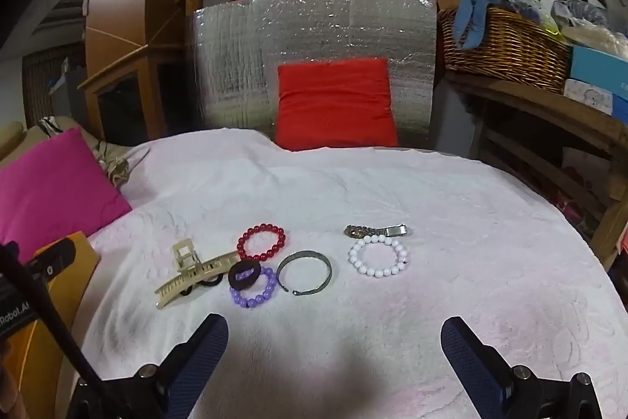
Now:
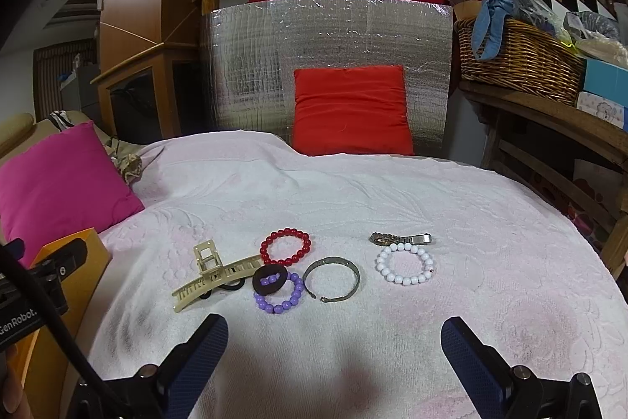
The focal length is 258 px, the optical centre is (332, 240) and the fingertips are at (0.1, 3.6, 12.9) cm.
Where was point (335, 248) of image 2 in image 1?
[309, 241]
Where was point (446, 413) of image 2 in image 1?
[416, 407]
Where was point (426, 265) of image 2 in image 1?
[400, 256]
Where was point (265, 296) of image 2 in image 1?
[240, 291]
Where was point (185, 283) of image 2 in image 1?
[166, 280]
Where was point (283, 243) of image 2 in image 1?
[259, 239]
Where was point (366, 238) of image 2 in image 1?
[340, 231]
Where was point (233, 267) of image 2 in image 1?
[211, 264]
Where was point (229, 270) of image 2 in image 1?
[207, 267]
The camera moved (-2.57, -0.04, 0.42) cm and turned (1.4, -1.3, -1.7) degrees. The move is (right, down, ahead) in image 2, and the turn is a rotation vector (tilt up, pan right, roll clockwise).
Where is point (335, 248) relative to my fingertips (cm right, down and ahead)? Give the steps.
Same point in image 1: (309, 241)
Lens distortion: small
With the camera's turn undone = (309, 241) rotated by (-1.4, 1.3, 1.7) degrees = (315, 247)
Disparity in x = 315 - 335 = -20 px
Pixels from centre = 315 - 332 = -17 px
Depth = (focal length * move right - pixels from centre * move ahead) / disparity = (258 * (-2.57) - (-17) * 0.42) / (-20) = (-663.06 - (-7.14)) / (-20) = -655.92 / (-20) = 32.8 cm
Right of the camera ~ 0.5 cm
Down from the camera ~ 0.9 cm
Offset = (right, down, depth) - fingertips = (0.5, 0.9, 32.8) - (0.1, 3.6, 12.9) = (0.4, -2.7, 19.9) cm
Is that point where the fingertips would close? no
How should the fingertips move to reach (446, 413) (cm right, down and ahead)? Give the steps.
Same point in image 1: (416, 407)
Lens distortion: too large to triangulate
Depth ~ 15.9 cm
Right of the camera ~ 9.3 cm
Down from the camera ~ 14.0 cm
Offset = (right, down, depth) - fingertips = (9.3, 14.0, 15.9) - (0.1, 3.6, 12.9) = (9.2, 10.4, 3.0) cm
Is that point where the fingertips would close? no
